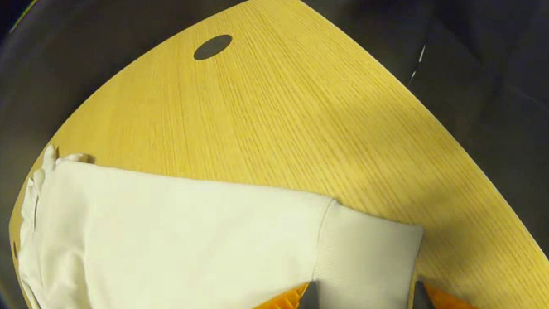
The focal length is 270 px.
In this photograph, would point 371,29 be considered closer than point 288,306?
No

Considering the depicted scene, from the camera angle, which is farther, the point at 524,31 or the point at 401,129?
the point at 524,31

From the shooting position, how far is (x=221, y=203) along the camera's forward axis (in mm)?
187

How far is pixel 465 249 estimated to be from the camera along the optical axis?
11.4 cm

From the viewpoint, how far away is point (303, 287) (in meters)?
0.128

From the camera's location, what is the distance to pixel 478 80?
0.415 metres

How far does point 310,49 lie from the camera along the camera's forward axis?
0.261 m

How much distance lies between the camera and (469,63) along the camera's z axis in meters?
0.418

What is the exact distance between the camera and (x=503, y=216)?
0.113 m

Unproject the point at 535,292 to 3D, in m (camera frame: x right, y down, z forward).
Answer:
(0.149, 0.096, 0.078)

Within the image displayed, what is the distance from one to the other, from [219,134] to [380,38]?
0.518 m

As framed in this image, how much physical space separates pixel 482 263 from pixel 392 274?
0.057 meters

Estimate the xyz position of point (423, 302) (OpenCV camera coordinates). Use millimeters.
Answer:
(66, 81, 92)

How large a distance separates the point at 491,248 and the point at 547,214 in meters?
0.479

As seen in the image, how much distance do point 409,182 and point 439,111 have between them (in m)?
0.614

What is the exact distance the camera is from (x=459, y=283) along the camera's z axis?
10.5 centimetres

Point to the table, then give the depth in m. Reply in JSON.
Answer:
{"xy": [296, 98], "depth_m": 0.223}

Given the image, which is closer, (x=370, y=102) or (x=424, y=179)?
(x=424, y=179)
